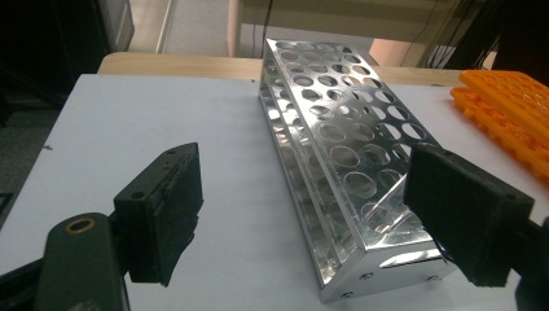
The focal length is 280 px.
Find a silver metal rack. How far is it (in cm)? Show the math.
Location: (347, 130)
Edge pixels: (288, 179), (430, 136)
Size in pixels = sqrt((430 - 288)**2 + (179 - 136)**2) = 148 px
Real size ~ 11.7 cm
Depth = focal length * real size / size in pixels = 280 * 11.7 / 148 = 22.1 cm
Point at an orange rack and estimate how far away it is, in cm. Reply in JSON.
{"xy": [501, 100], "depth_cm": 34.9}
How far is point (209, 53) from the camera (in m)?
1.851
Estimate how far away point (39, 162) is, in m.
0.229
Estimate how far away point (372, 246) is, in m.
0.139
